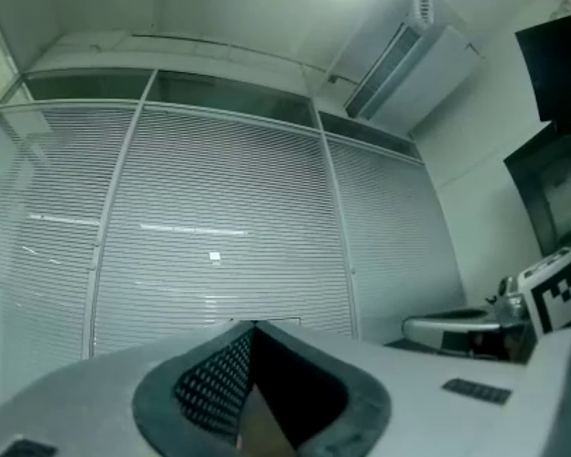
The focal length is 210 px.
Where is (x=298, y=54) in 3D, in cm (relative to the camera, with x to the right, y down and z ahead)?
(19.3, -184.6, 187.5)

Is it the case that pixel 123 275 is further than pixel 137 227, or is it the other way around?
pixel 137 227

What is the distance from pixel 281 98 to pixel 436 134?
5.521ft

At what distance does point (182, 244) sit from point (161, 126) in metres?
0.771

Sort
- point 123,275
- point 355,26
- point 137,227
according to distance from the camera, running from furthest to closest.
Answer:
point 355,26 → point 137,227 → point 123,275

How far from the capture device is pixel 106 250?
0.766 meters

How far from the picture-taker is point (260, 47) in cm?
175.0

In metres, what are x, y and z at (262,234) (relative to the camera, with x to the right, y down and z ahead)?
(-0.117, 0.034, 1.108)

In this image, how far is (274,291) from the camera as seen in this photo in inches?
40.66

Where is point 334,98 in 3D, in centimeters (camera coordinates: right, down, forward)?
(51.8, -127.0, 188.6)

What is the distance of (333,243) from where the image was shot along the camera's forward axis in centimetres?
127.3

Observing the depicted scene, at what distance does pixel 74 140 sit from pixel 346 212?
176.6 cm

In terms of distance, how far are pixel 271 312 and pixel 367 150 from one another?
1.515 meters

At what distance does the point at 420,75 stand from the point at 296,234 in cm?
174.1

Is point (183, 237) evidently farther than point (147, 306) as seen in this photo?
Yes

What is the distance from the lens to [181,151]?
107.1 cm

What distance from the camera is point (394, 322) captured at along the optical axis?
125.5 centimetres

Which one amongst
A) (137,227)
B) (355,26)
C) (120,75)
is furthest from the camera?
(355,26)

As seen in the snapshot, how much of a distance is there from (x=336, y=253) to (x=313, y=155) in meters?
0.696

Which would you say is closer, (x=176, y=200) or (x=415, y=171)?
(x=176, y=200)

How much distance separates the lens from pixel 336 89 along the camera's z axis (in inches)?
76.66

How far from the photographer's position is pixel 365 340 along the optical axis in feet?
3.744

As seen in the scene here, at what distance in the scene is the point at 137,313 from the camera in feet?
2.455
